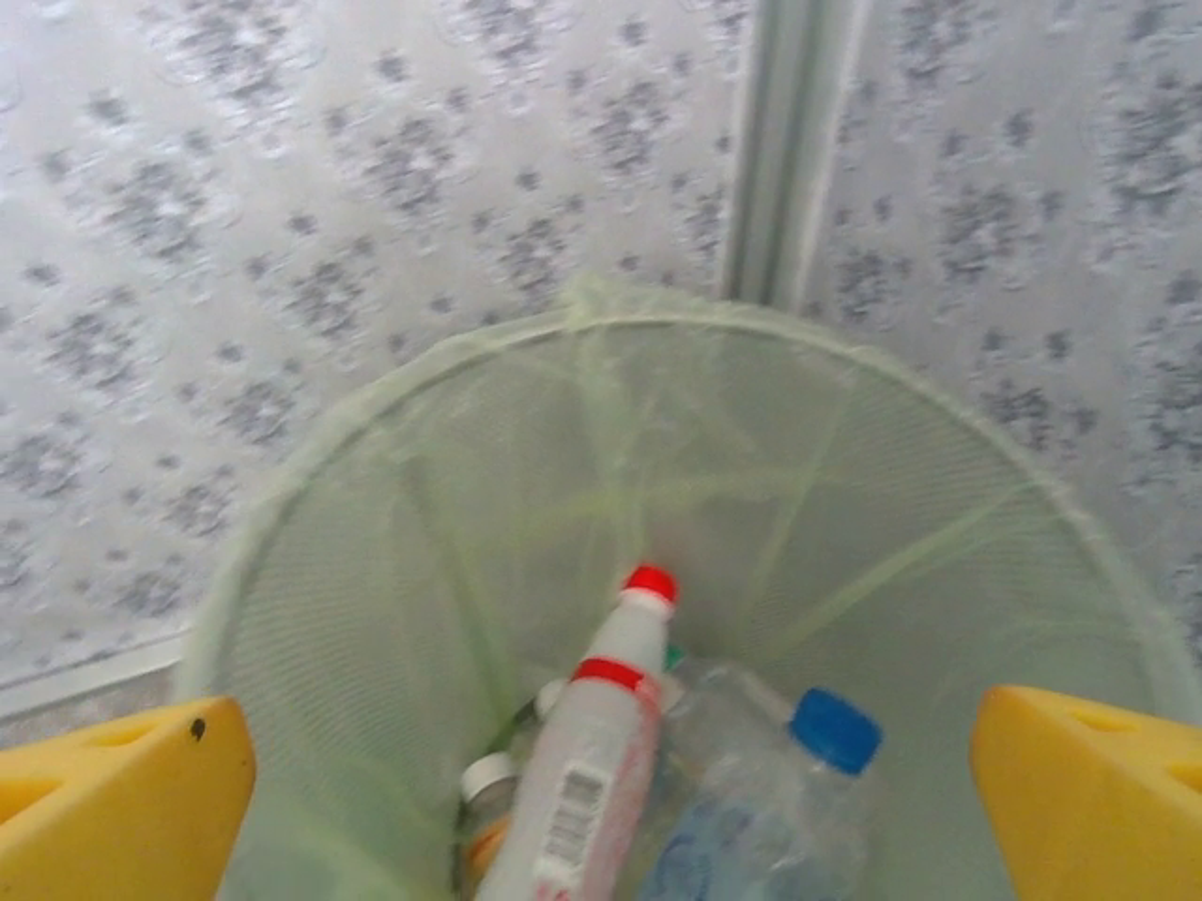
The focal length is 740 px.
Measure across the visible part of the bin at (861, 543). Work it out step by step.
Physical span ≈ 26.0 cm
Edge pixels: (213, 590), (1146, 590)
Span in pixels = 1146 - 213 = 933 px
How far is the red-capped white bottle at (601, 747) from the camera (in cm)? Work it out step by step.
Physical span ≈ 5.2 cm
Edge pixels: (544, 725), (653, 767)
Span in pixels = √((653 - 544)² + (767 - 725)²) = 117 px
Depth = focal length · physical span / span in pixels = 740 · 5.2 / 117 = 32.9 cm
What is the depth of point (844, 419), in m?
0.287
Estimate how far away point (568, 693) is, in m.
0.342
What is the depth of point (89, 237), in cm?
32.9
